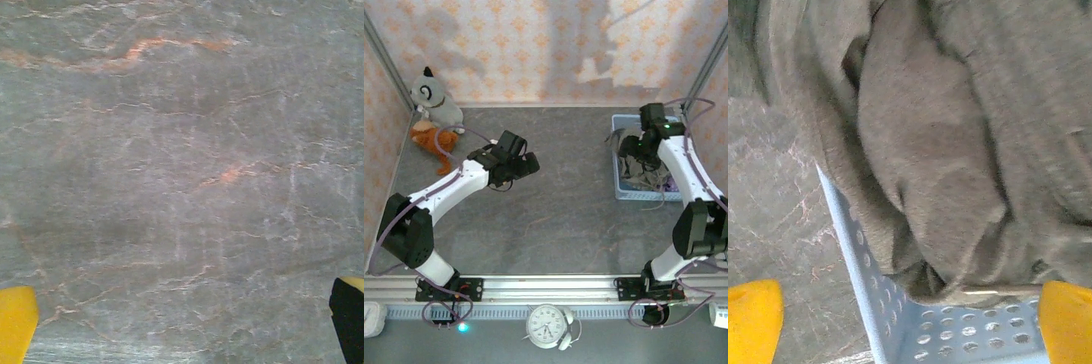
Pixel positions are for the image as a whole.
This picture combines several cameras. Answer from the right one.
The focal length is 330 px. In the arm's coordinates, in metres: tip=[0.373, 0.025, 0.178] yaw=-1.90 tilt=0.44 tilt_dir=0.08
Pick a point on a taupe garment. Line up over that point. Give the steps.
Taupe garment: at (949, 141)
Going straight down, the gripper lands at: (937, 236)
Offset right in the picture ~ 0.005 m
Offset up in the picture ~ 0.046 m
Picture right, in the arm's axes = (cos(yaw), sin(yaw)) = (cos(-1.90), sin(-1.90)) = (-0.323, -0.946)
Picture up, in the arm's axes = (-sin(yaw), cos(yaw)) = (0.946, -0.323)
Move = offset right * picture right + offset up * picture up = 0.005 * (-0.323, -0.946) + 0.046 * (0.946, -0.323) = (0.042, -0.020) m
Goal = tip + move = (0.373, 0.025) + (0.042, -0.020) = (0.415, 0.005) m
Length of the move = sqrt(0.042**2 + (-0.020)**2) = 0.047 m
Already lined up (within 0.02 m)? 0.047 >= 0.02, so no
